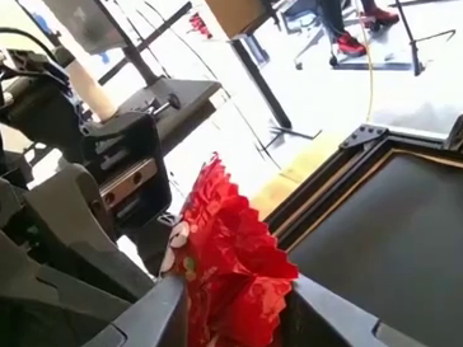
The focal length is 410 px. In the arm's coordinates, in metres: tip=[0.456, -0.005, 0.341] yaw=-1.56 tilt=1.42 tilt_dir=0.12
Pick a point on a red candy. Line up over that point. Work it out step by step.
Red candy: pixel (223, 253)
Spot straight below the gripper: (238, 287)
Offset right in the picture ≈ 0.004 m
Offset up in the picture ≈ -0.001 m
Picture right, in the arm's axes = (cos(yaw), sin(yaw)) = (cos(-1.56), sin(-1.56)) = (0.011, -1.000)
Picture up, in the arm's axes = (-sin(yaw), cos(yaw)) = (1.000, 0.011)
Move = offset right * picture right + offset up * picture up = 0.004 * (0.011, -1.000) + (-0.001) * (1.000, 0.011) = (-0.001, -0.004) m
Goal = tip + move = (0.456, -0.005) + (-0.001, -0.004) = (0.455, -0.009) m
Distance to move = sqrt((-0.001)^2 + (-0.004)^2) = 0.004 m
Already lined up (within 0.02 m)? 0.004 < 0.02, so yes
